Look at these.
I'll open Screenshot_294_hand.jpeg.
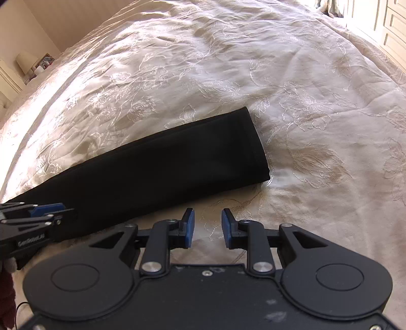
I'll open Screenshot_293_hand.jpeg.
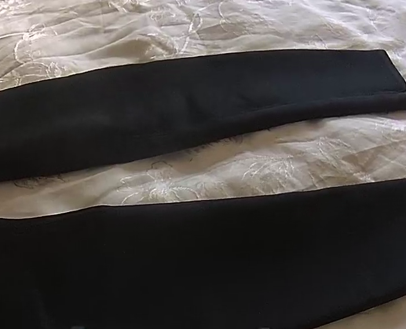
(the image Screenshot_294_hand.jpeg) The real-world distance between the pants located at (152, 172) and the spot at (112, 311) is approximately 180 millimeters.
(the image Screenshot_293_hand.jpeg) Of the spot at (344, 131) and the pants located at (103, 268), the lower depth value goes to the pants located at (103, 268).
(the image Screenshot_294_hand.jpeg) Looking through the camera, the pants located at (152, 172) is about 207 millimeters away.
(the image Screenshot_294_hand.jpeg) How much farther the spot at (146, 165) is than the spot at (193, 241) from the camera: 47 millimeters.
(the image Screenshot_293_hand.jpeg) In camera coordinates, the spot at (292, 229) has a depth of 304 millimeters.
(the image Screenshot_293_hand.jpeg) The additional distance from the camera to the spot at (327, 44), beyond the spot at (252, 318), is 203 millimeters.
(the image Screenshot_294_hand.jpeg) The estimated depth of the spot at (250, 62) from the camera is 271 millimeters.
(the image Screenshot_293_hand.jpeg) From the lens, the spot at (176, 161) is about 355 millimeters away.
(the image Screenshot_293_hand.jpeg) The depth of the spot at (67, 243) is 295 millimeters.
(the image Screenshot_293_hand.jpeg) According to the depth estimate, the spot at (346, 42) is 474 millimeters from the camera.
